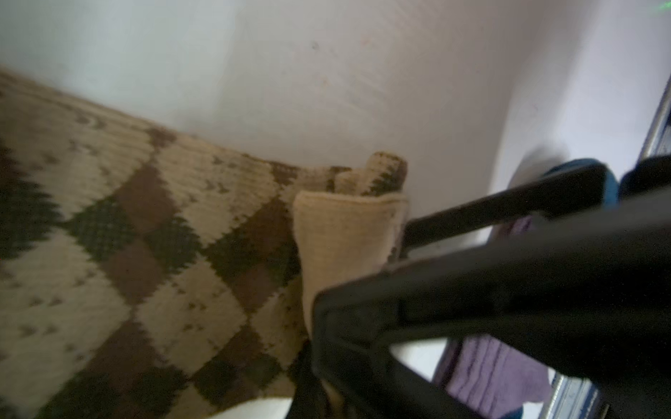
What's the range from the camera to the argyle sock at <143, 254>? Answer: 68 mm
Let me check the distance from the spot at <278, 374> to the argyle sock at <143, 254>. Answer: 62 mm
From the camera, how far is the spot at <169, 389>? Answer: 78 mm
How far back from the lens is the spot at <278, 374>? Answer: 92 mm
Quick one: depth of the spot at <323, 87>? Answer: 80 mm
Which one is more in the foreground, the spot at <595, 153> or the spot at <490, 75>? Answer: The spot at <490, 75>
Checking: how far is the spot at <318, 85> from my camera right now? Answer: 79 mm
